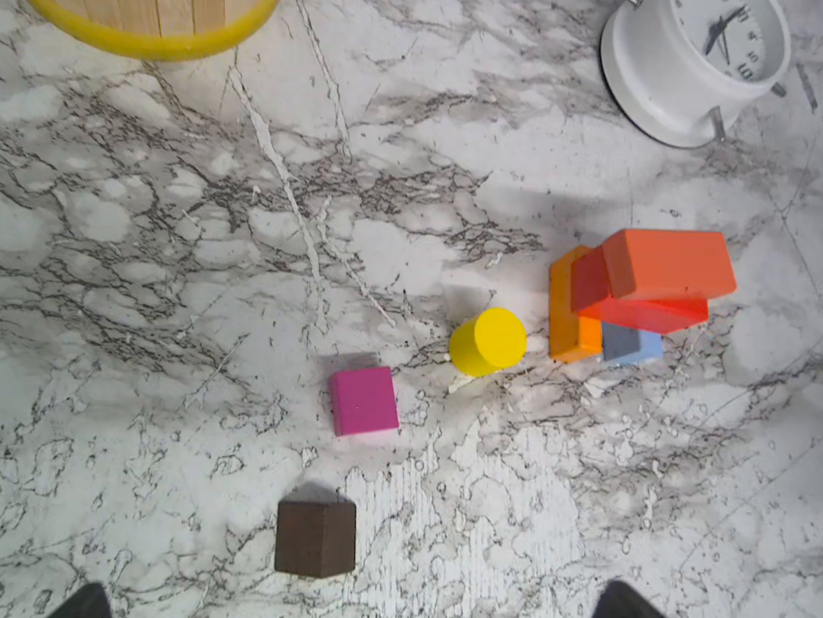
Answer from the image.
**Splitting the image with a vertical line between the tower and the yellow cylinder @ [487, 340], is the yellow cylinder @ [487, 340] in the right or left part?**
Left

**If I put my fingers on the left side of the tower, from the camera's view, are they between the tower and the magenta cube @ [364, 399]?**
Yes

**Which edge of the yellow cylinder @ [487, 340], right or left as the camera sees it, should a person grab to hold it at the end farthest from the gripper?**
Right

